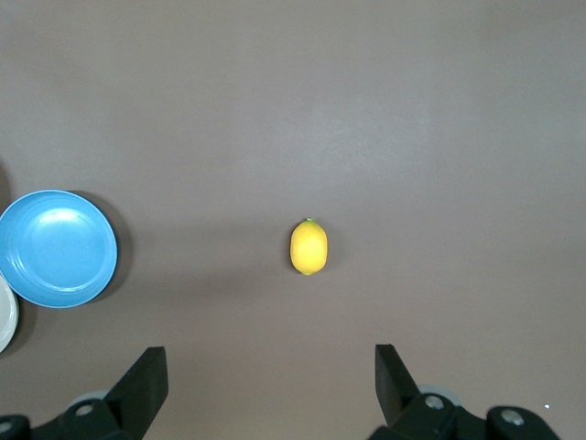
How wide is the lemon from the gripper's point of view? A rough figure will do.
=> ~58 mm.
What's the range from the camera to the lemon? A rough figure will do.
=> ~553 mm.
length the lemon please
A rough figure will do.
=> ~90 mm.
